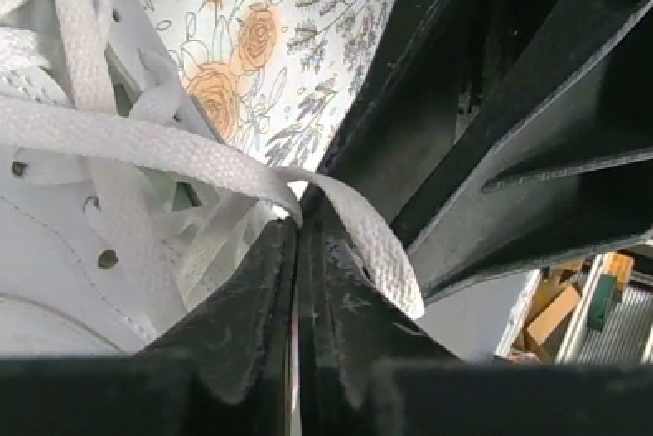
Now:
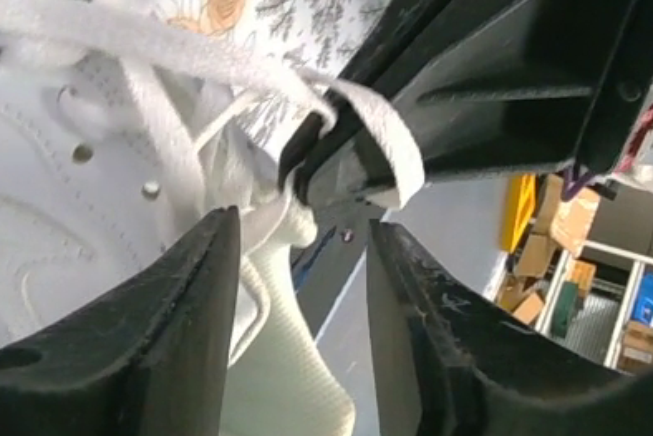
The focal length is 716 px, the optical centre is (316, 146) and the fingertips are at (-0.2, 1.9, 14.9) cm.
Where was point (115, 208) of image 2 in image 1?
[139, 310]
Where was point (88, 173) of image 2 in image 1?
[113, 277]
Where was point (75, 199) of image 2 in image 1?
[101, 303]
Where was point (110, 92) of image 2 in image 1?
[133, 202]
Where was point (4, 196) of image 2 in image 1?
[32, 300]
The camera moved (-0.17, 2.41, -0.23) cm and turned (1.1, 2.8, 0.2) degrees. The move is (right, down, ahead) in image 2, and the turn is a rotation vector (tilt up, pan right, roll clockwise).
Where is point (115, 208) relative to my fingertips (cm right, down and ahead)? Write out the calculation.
Match in image 1: (139, 310)
Lens distortion: small
Corrected for the turn = (139, 310) rotated by (-1.1, -2.8, -0.2) degrees = (101, 328)
Disparity in y = 328 - 208 = 120 px
Pixels from centre = 328 - 146 = 182 px
Depth = (focal length * move down - pixels from centre * move ahead) / disparity = (716 * 2.41 - 182 * (-0.23)) / 120 = (1725.56 - (-41.86)) / 120 = 1767.42 / 120 = 14.7 cm
Right of the camera = (x - centre x) * depth / focal length = (115 - 316) * 14.7 / 716 = -4.1 cm
Down from the camera = (y - centre y) * depth / focal length = (208 - 146) * 14.7 / 716 = 1.3 cm
From the fingertips = (right, down, depth) - fingertips = (-4.1, 1.3, 14.7) - (-0.2, 1.9, 14.9) = (-3.9, -0.6, -0.2) cm
Between the fingers? maybe
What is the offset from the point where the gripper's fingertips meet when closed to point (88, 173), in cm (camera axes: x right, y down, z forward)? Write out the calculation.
Match in image 1: (113, 277)
Lens distortion: small
Corrected for the turn = (113, 277) rotated by (-1.1, -2.8, -0.2) degrees = (74, 294)
Disparity in y = 294 - 173 = 121 px
Pixels from centre = 294 - 146 = 148 px
Depth = (focal length * move down - pixels from centre * move ahead) / disparity = (716 * 2.41 - 148 * (-0.23)) / 121 = (1725.56 - (-34.04)) / 121 = 1759.6 / 121 = 14.5 cm
Right of the camera = (x - centre x) * depth / focal length = (88 - 316) * 14.5 / 716 = -4.6 cm
Down from the camera = (y - centre y) * depth / focal length = (173 - 146) * 14.5 / 716 = 0.5 cm
From the fingertips = (right, down, depth) - fingertips = (-4.6, 0.5, 14.5) - (-0.2, 1.9, 14.9) = (-4.4, -1.4, -0.4) cm
Between the fingers? maybe
